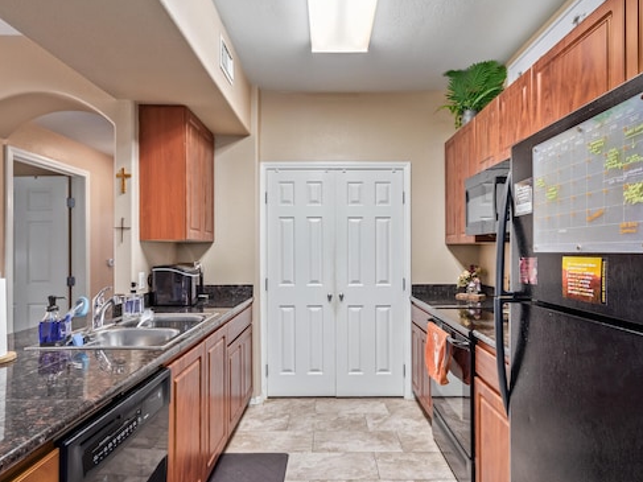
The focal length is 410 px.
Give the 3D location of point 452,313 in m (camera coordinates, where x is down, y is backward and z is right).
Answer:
(0.46, -2.56, 0.83)

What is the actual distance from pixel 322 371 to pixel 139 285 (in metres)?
1.74

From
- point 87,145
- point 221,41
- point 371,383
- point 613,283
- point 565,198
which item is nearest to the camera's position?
point 613,283

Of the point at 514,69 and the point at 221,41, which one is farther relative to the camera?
the point at 514,69

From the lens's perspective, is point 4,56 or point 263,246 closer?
point 4,56

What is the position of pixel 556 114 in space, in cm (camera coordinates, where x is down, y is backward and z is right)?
(-55, -177, 103)

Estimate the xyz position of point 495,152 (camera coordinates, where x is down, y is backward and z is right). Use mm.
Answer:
(-541, -2489, 1070)

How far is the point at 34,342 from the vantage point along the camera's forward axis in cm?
177

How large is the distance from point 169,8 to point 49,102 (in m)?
1.71

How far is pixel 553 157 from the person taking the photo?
1.11 meters

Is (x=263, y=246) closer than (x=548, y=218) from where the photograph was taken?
No

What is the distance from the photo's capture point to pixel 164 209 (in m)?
2.79

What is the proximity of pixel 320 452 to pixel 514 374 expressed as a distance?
172 centimetres

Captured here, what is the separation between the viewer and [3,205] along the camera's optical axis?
10.2 ft

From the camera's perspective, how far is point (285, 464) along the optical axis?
2501 millimetres

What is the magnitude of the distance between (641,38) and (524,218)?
70cm

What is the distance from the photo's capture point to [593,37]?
1.53 meters

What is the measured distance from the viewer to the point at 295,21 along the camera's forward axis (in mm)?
2517

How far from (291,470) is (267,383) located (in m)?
1.20

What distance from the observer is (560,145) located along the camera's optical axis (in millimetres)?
1078

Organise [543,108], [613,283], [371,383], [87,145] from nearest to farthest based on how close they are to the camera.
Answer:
[613,283], [543,108], [371,383], [87,145]

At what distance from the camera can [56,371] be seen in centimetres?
136

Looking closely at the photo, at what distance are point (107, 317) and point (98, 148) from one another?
3281 millimetres
